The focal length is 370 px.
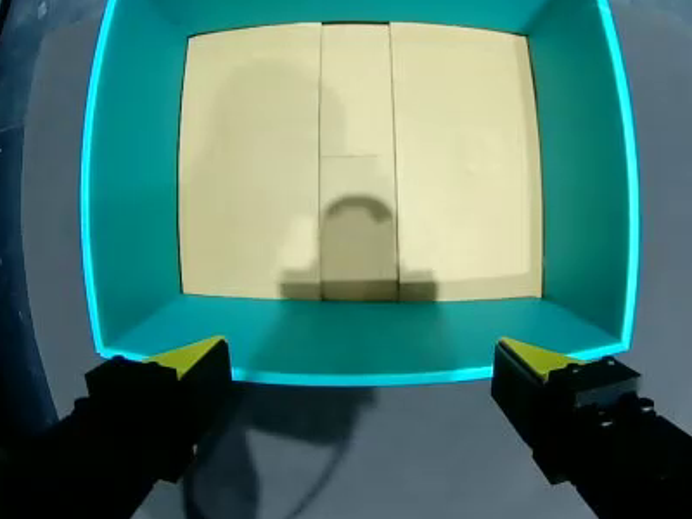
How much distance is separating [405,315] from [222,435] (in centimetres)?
26.1

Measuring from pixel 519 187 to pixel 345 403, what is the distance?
0.273 metres

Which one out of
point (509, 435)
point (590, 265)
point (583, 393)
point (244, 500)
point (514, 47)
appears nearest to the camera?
point (583, 393)

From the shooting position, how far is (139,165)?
26.1 centimetres

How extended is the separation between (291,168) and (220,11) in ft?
0.548

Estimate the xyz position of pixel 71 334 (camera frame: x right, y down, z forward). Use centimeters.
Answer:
(-35.5, 11.0, 37.1)

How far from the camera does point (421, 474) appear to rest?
1.199 feet

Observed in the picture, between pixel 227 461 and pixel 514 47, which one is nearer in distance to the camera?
pixel 514 47

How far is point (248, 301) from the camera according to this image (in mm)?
328

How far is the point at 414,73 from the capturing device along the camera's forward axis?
30.1cm

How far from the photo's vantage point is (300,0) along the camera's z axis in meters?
0.260

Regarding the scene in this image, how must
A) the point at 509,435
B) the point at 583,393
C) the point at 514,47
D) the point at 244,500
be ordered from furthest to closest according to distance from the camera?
the point at 244,500 → the point at 509,435 → the point at 514,47 → the point at 583,393

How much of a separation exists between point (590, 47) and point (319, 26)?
0.802ft

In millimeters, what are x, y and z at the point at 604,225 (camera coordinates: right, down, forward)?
(183, -19, 213)

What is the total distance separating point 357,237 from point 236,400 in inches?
8.63

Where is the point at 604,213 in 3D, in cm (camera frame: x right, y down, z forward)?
(18.3, -2.7, 21.2)

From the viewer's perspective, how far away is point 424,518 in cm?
37.6

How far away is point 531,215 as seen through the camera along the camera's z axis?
31.4cm

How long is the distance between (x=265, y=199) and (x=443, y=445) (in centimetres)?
31.7

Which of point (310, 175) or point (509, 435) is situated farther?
point (509, 435)

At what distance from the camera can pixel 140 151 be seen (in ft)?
0.859

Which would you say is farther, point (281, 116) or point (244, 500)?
point (244, 500)

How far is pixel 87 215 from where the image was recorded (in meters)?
0.203
